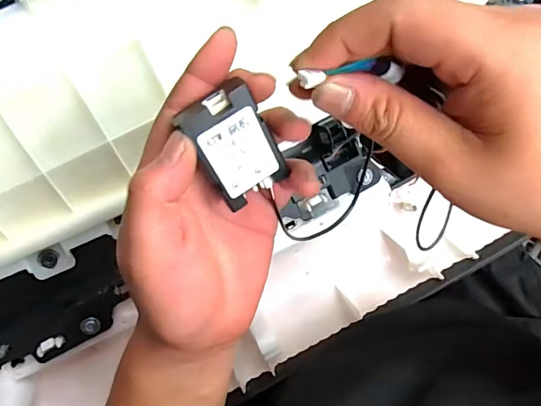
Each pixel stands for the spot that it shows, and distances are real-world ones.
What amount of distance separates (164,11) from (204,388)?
235 mm

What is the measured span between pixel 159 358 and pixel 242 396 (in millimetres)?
140

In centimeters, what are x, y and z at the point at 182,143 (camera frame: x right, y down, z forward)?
(-3.9, -2.6, 18.8)

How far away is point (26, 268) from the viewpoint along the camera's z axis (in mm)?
312

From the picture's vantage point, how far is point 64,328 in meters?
0.330

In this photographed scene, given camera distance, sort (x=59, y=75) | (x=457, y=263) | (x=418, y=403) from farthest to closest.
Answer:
(x=457, y=263)
(x=59, y=75)
(x=418, y=403)

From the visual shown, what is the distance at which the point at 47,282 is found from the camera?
326mm

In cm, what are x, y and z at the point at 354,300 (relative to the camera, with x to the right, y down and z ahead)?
(7.2, 8.4, 36.3)

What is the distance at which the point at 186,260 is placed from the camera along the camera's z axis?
19.9 cm

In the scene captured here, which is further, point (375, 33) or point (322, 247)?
point (322, 247)

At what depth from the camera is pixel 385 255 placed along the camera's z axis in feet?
1.249

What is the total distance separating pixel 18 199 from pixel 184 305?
7.12 inches

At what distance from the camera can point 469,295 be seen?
40.6cm

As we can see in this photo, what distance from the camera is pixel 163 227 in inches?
7.40

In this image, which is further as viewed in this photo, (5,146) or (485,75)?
(5,146)

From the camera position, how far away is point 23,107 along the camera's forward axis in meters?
0.273

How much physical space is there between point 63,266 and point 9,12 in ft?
0.580

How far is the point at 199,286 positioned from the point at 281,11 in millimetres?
201

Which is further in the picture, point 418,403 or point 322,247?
point 322,247

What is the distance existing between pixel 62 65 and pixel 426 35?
0.742 feet

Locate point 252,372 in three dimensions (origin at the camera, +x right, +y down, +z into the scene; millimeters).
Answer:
(-14, 139, 347)

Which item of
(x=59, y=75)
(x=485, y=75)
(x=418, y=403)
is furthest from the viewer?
(x=59, y=75)

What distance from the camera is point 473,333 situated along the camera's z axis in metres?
0.321
